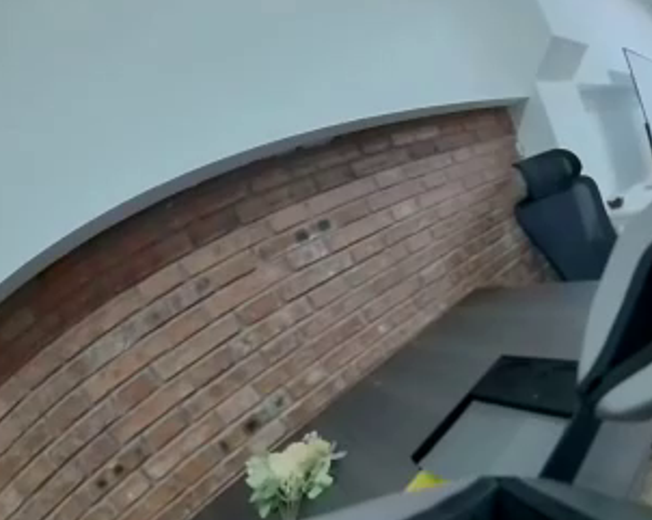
**Question:** Who's closer to the camera, the spot at (497, 128) or the box near (521, 385)? Reply in plain English.
**Answer:** The box near (521, 385), I think.

**Question:** What's the depth to the spot at (616, 143)? Reply in plain English.
**Answer:** Estimated at 157.5 centimetres.

**Question:** If you measured from the camera, would the spot at (590, 408) or the spot at (266, 361) be closer? Reply in plain English.
**Answer:** The spot at (590, 408) is nearer the lens.

**Question:** Determine whether the spot at (454, 102) is positioned at a distance of less than 50 centimetres from the camera.
**Answer:** no

**Question:** The spot at (324, 67): more than 60 centimetres from the lens or not?
**Answer:** yes

**Question:** Can you tell how far the spot at (510, 147) is from the camera? Reply in plain English.
**Answer:** About 127.7 centimetres.

